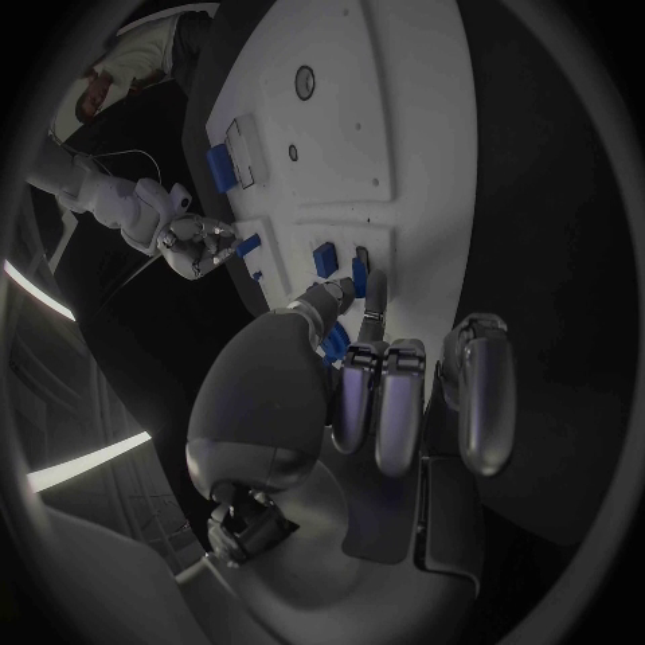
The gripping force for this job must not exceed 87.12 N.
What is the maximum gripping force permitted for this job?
87.12 N
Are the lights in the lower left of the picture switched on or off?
The lights are switched on.
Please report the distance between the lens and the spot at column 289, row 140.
5 inches.
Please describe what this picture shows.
A dark robotic hand reaches towards small blue pieces on a pale work surface, with another robotic arm and a person visible to the left.
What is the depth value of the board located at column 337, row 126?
4 inches.
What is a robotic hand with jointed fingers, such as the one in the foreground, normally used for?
Grasping and handling objects
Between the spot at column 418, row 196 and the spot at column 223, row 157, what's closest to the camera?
The spot at column 418, row 196.
